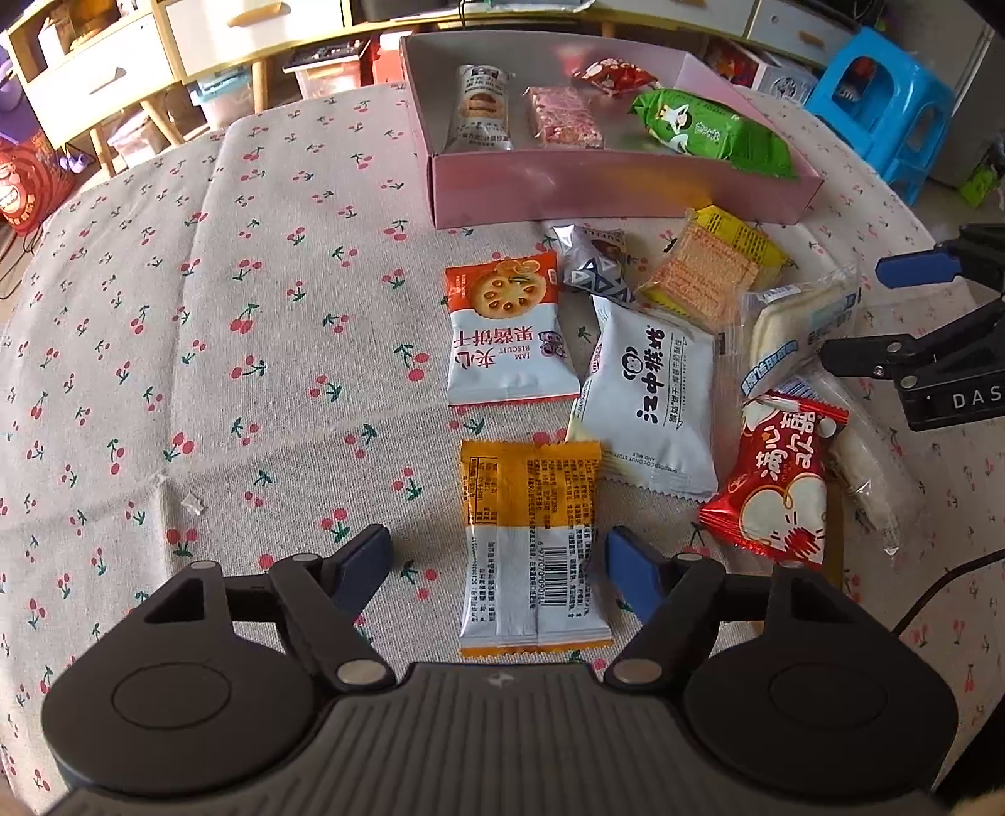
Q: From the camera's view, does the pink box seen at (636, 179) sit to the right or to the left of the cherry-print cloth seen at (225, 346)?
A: Right.
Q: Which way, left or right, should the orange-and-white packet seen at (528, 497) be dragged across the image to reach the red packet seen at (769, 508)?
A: Right.
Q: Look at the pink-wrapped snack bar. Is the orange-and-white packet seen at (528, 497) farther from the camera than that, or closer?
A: Closer.
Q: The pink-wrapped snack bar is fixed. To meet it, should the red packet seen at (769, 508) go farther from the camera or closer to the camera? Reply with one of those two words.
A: Farther.
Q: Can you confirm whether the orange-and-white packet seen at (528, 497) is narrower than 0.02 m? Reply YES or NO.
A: NO.
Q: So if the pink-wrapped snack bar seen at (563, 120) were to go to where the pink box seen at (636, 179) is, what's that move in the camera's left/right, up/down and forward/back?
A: 0.032 m right, then 0.053 m down, then 0.021 m back.
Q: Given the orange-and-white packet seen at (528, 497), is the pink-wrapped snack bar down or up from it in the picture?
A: Up.
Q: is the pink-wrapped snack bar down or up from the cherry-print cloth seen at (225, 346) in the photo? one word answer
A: Up.
